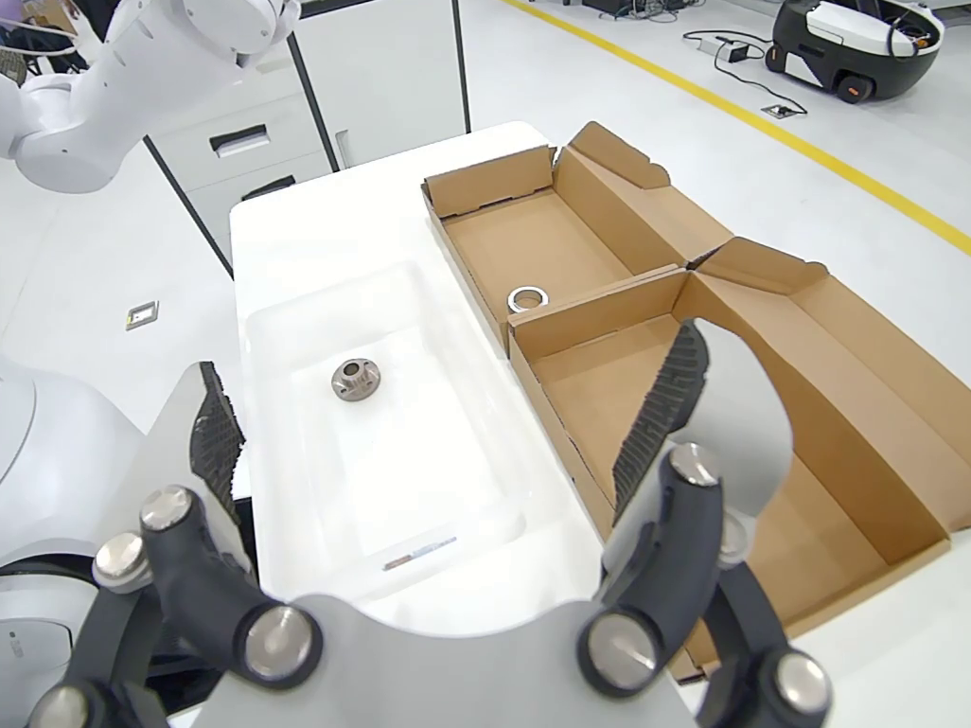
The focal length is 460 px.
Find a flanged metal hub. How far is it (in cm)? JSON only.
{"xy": [356, 381], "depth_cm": 50.7}
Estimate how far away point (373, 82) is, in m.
1.04
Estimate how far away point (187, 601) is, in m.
0.06
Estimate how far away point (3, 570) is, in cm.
35.4
